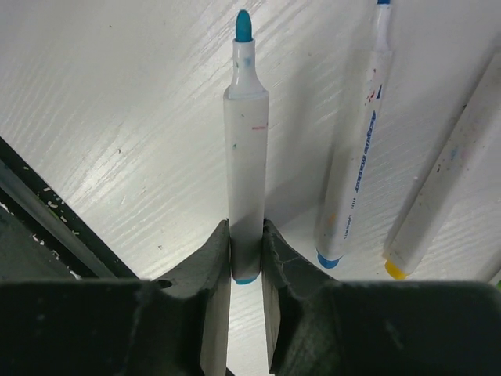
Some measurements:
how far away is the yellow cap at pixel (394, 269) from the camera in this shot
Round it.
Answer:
5 in.
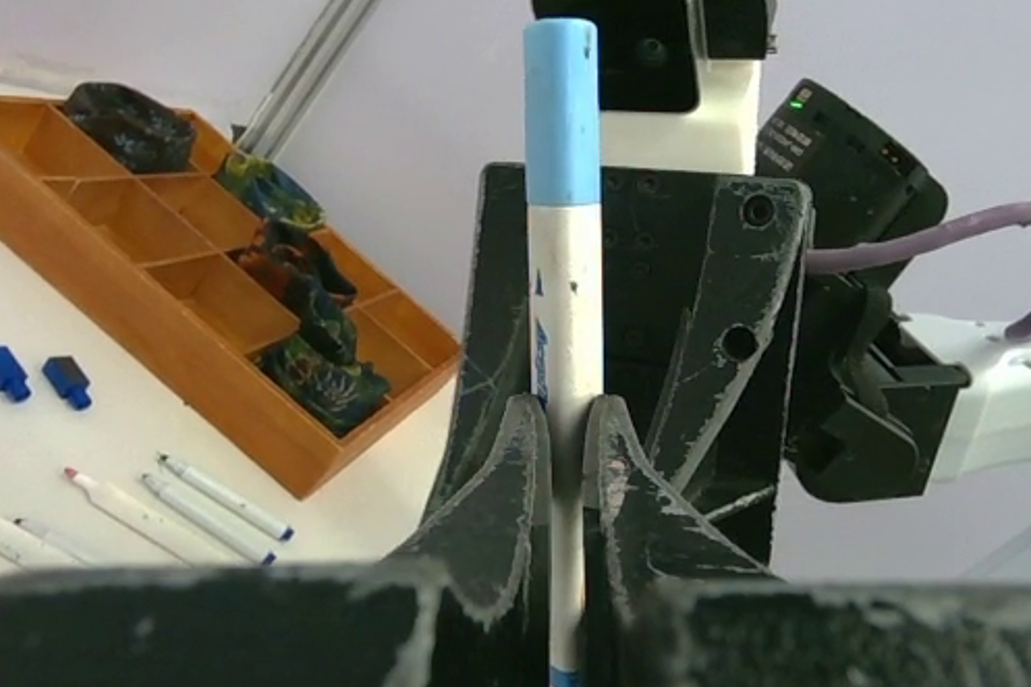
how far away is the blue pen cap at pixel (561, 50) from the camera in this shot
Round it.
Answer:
5 in.
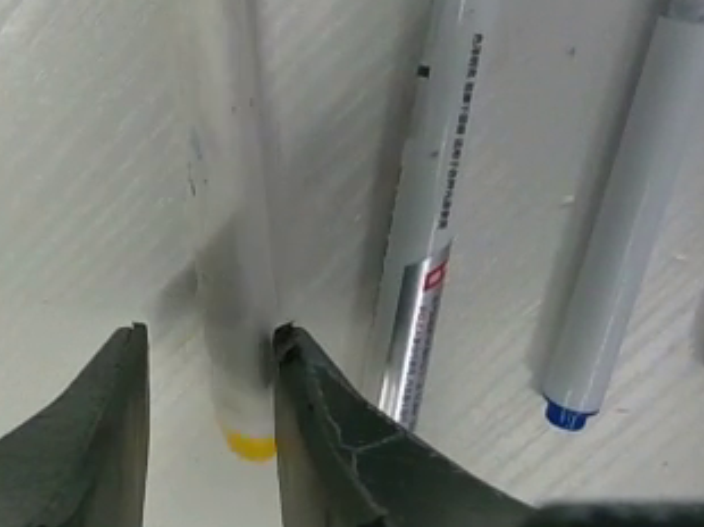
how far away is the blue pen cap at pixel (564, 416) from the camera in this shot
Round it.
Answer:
6 in.
